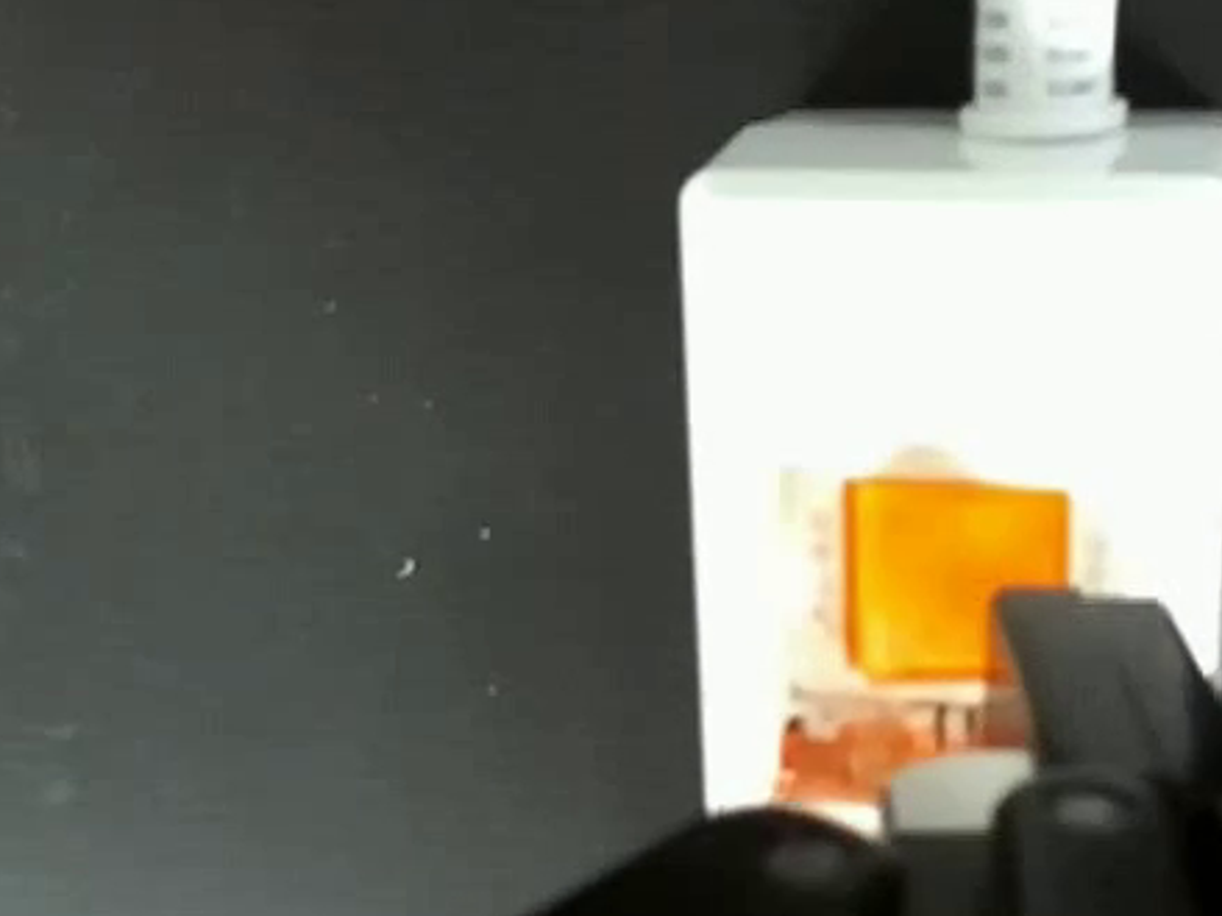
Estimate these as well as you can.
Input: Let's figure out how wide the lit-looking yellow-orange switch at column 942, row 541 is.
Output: 2.0 cm
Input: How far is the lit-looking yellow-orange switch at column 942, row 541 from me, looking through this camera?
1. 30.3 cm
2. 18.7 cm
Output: 2. 18.7 cm
